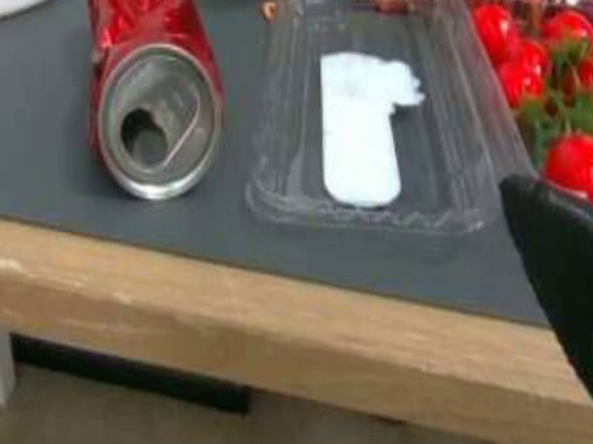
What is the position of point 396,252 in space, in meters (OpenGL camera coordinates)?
(0.039, -0.009, -0.275)

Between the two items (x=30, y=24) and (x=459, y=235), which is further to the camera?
(x=30, y=24)

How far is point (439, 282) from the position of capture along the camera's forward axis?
0.266m

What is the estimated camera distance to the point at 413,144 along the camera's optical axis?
33.0cm

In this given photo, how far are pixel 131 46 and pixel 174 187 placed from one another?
0.168ft

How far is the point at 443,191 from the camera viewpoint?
30.3 centimetres

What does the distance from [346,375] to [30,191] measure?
0.486ft

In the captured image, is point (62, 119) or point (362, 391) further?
point (62, 119)

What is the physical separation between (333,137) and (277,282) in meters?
0.088

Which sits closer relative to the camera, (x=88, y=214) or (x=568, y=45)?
(x=88, y=214)

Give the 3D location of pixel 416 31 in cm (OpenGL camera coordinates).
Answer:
(7.4, 9.2, -42.1)

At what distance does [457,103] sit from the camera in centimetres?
34.1

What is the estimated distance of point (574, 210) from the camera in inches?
4.30

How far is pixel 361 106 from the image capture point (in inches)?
13.72

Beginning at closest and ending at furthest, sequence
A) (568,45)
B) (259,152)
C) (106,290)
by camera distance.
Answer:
(106,290)
(259,152)
(568,45)

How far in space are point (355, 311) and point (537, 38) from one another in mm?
241

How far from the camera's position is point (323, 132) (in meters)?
0.328

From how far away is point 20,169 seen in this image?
0.918ft

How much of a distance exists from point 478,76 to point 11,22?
281mm

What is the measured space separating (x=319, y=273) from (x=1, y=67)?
0.214 meters

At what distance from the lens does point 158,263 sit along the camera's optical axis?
253mm

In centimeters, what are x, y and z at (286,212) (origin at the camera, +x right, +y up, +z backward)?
(-0.5, 0.3, -27.1)

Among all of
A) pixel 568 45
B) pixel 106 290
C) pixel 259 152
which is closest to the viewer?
pixel 106 290
